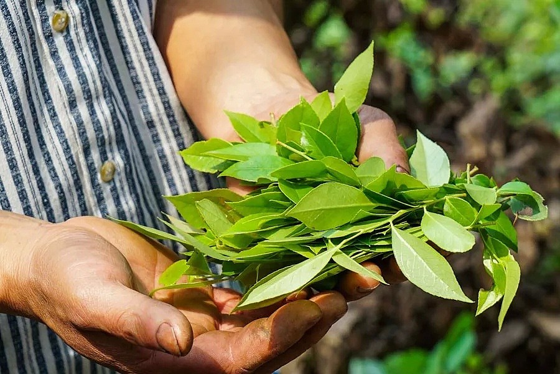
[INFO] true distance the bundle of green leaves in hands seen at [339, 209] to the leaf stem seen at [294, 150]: 6 cm.
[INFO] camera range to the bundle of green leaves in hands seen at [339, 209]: 58 cm.
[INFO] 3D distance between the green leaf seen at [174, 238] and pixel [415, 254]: 14 cm.
